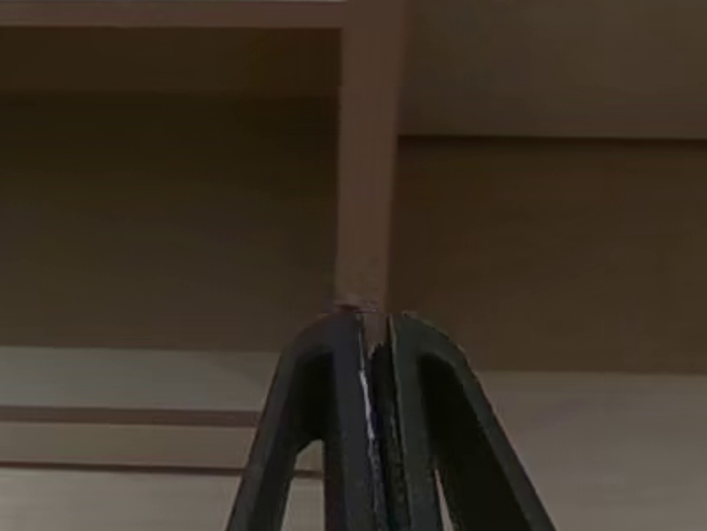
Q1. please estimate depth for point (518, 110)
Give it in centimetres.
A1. 135.9 centimetres

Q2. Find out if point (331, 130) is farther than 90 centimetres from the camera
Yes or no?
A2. yes

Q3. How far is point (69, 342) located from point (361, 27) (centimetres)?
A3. 42.1 centimetres

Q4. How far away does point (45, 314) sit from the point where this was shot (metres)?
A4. 1.016 metres

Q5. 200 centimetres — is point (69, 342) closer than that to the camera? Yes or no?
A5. yes

